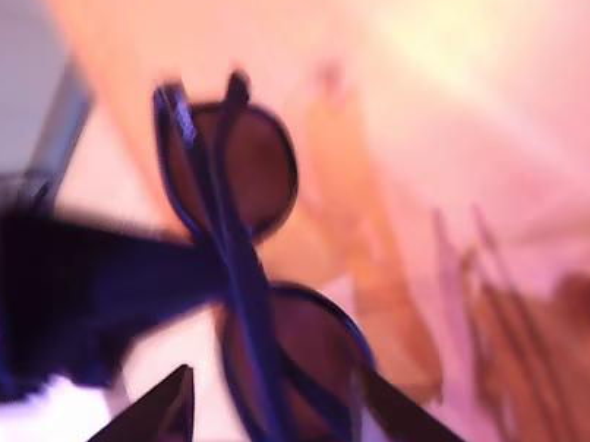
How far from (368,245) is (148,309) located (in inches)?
4.21

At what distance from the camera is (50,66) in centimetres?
169.4

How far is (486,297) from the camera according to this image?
0.238 m

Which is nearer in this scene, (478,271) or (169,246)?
(169,246)

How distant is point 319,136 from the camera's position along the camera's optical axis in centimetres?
31.3

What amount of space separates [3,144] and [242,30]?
1618 millimetres

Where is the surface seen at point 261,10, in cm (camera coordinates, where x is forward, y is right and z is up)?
(36.0, -1.8, 11.3)

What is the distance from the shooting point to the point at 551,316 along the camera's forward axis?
0.220 metres

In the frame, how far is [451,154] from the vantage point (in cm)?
25.7

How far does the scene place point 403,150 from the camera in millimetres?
274

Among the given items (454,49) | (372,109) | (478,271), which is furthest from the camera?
(372,109)

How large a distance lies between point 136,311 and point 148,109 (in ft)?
0.838

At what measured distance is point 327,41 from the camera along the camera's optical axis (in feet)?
1.041

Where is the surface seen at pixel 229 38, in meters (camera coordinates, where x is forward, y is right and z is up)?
(0.380, -0.038, 0.104)

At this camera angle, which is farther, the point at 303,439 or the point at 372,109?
the point at 372,109

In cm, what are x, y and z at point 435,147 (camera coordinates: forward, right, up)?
(26.2, 5.5, 2.9)

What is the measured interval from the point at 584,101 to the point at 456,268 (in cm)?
7.1

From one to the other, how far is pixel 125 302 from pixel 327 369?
69 millimetres

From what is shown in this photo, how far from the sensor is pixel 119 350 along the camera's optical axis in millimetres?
237

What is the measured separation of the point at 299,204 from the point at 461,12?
0.110m

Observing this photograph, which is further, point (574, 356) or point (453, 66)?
point (453, 66)

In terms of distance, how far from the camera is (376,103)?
28.9cm

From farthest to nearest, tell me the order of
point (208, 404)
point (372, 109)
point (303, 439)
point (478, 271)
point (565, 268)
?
point (208, 404)
point (372, 109)
point (478, 271)
point (565, 268)
point (303, 439)
